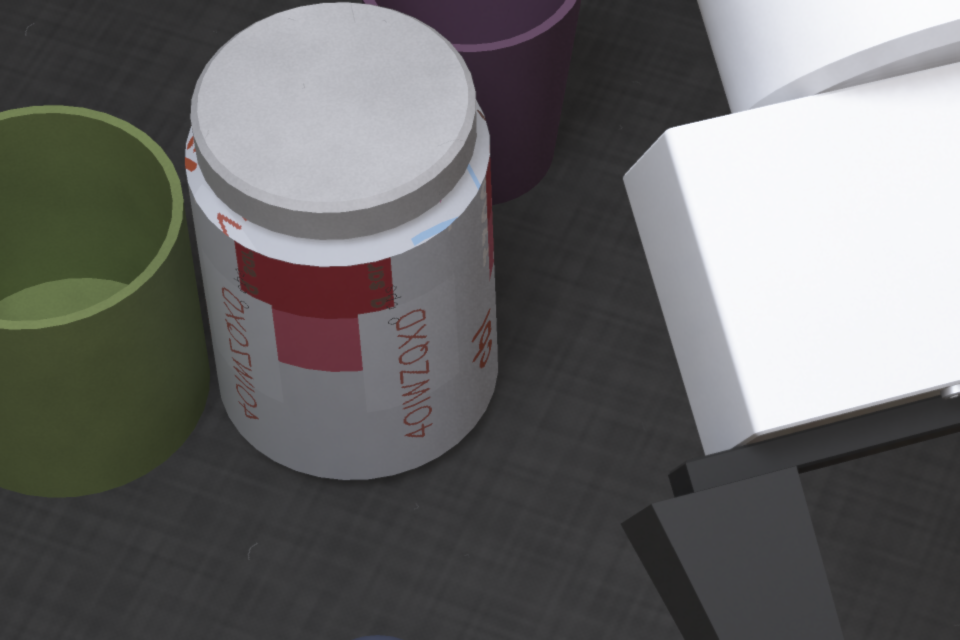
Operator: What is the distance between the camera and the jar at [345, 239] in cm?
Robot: 82.3 cm
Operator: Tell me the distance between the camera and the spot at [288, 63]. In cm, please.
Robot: 84.3 cm
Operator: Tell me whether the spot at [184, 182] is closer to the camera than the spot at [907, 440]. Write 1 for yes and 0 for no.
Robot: 0
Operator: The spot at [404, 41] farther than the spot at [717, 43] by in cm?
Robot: 30.8 cm
